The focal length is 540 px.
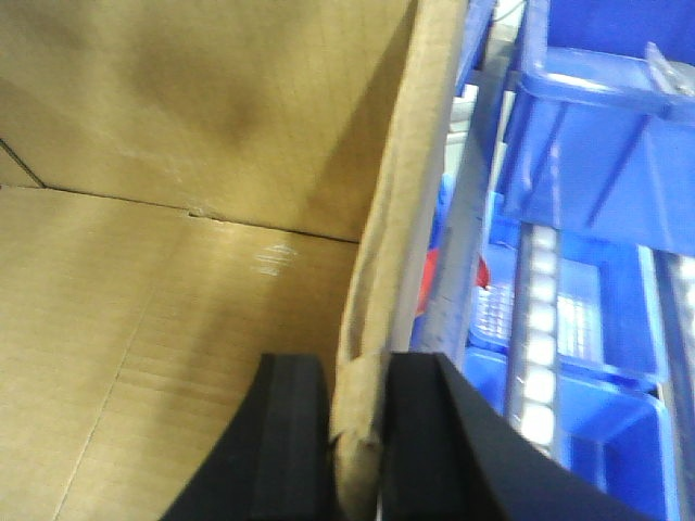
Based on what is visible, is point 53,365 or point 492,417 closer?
point 492,417

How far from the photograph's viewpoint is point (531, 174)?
50.8cm

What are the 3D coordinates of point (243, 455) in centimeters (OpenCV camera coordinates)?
(-1.5, 3.2, 8.0)

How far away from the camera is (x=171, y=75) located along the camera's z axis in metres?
0.26

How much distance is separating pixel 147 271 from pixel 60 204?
0.09 meters

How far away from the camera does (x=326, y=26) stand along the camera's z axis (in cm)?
20.8

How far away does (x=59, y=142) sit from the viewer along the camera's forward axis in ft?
1.07

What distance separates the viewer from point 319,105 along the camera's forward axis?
0.817ft

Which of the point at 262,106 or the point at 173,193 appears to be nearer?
the point at 262,106

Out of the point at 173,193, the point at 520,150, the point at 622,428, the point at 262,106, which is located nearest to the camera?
the point at 262,106

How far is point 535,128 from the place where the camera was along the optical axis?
1.539ft

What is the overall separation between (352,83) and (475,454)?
0.18 metres

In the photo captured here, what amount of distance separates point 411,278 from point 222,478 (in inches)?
2.60

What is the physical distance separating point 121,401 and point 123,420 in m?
0.01

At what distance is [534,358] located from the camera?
1.489 ft

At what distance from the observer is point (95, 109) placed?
29.2cm

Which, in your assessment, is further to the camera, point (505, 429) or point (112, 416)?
point (112, 416)

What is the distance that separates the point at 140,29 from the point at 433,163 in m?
0.17

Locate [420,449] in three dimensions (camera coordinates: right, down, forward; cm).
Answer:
(1.2, 3.3, 8.6)

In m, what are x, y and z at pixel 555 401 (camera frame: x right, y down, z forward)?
(0.167, 0.126, 0.431)

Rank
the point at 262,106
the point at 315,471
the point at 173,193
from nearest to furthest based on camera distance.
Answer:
the point at 315,471 < the point at 262,106 < the point at 173,193

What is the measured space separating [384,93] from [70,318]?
0.23 meters

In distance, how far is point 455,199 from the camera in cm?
53.9
